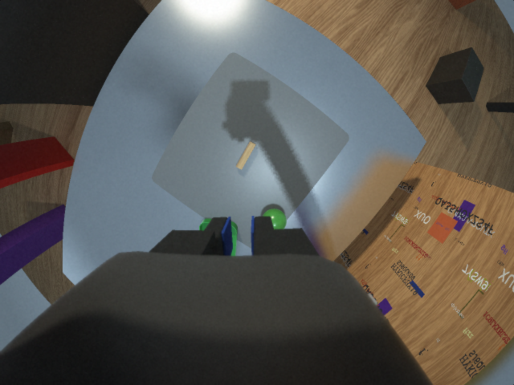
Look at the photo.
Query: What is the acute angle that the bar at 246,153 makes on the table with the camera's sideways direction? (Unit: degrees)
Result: 60
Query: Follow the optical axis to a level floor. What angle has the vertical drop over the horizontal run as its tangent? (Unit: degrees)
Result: 74
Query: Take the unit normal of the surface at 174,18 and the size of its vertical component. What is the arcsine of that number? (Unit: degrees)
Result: 90
